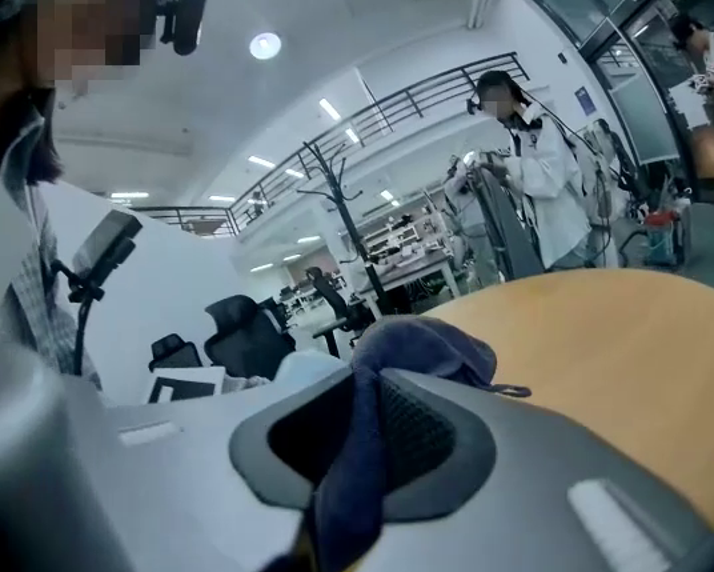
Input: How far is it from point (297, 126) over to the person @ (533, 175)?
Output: 4.81 m
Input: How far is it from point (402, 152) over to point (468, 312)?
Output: 3.39 m
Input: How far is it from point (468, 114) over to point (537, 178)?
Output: 3.25 m
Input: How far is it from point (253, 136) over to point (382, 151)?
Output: 3.04 m
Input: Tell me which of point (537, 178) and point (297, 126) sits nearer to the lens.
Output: point (537, 178)
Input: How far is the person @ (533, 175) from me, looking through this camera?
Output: 0.56 m
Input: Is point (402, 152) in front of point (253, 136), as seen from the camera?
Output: yes
